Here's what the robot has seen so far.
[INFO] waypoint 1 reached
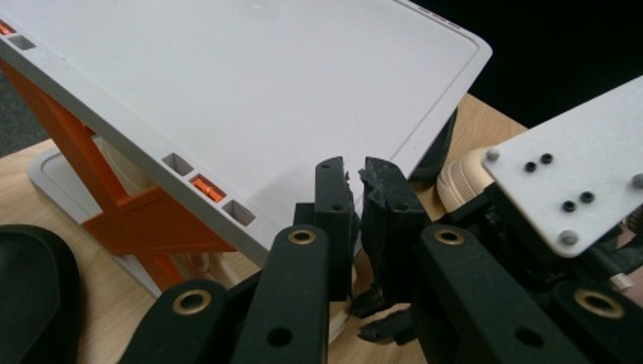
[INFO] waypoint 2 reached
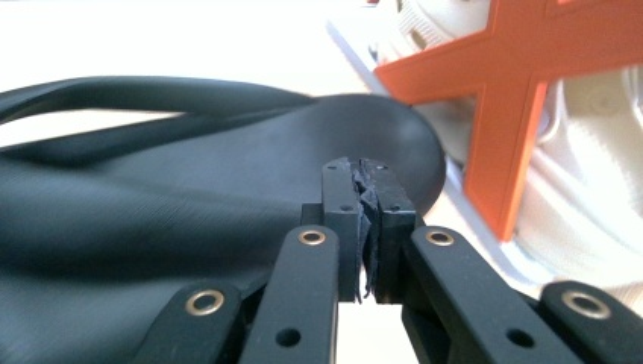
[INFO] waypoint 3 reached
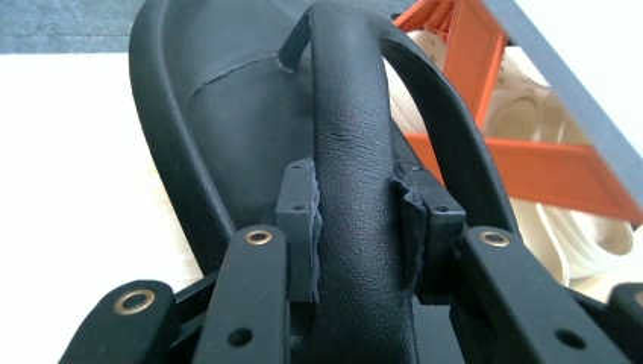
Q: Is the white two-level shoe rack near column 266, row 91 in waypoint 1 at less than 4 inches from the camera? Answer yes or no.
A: no
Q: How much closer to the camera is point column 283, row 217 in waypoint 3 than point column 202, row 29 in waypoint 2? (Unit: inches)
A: 6 inches
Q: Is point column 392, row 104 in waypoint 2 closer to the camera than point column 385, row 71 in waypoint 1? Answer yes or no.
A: no
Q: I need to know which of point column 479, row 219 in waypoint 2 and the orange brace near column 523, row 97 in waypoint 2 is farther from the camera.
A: point column 479, row 219 in waypoint 2
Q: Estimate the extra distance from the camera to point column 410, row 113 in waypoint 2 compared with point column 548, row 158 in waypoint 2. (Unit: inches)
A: approximately 2 inches
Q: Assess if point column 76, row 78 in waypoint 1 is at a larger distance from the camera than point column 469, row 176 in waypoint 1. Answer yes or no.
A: no
